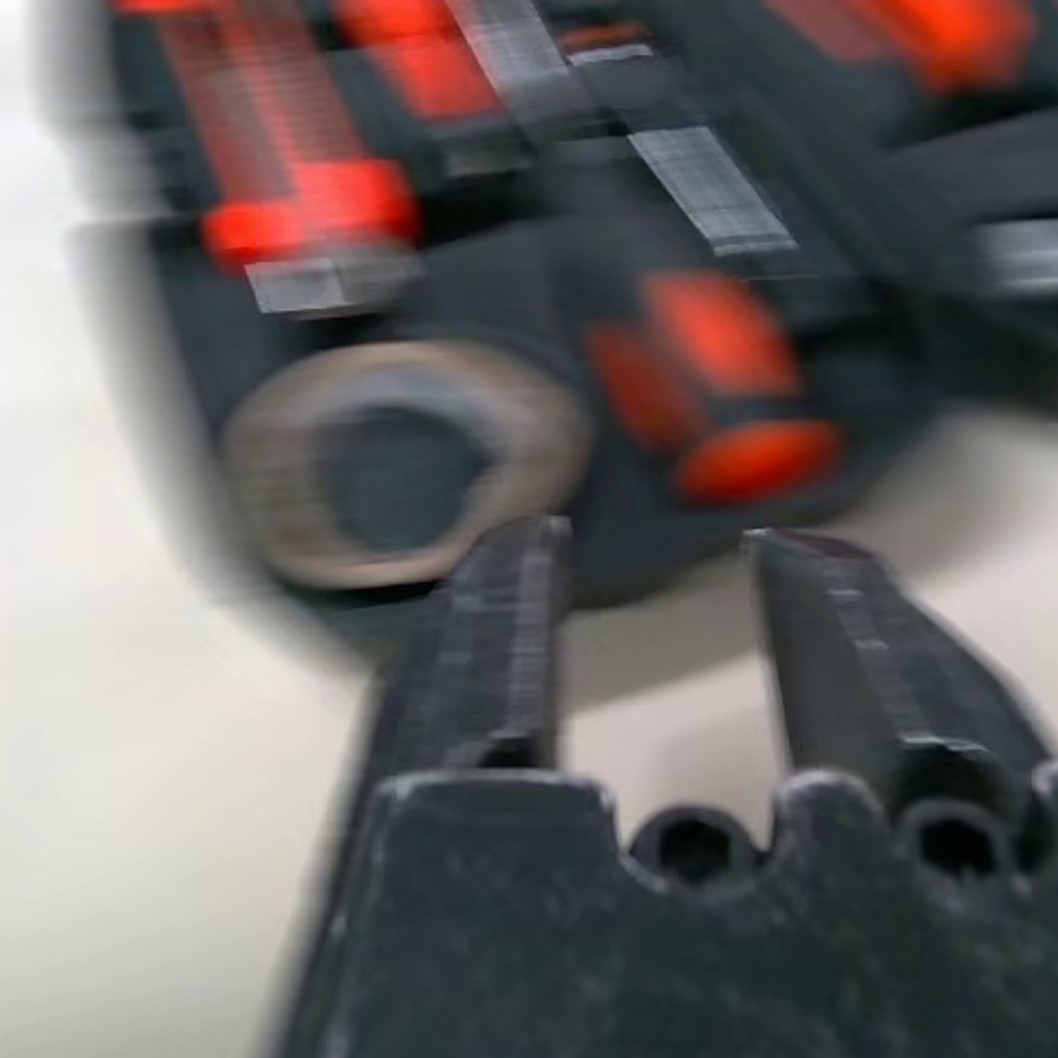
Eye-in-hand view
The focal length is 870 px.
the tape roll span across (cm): 6.3
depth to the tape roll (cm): 15.7
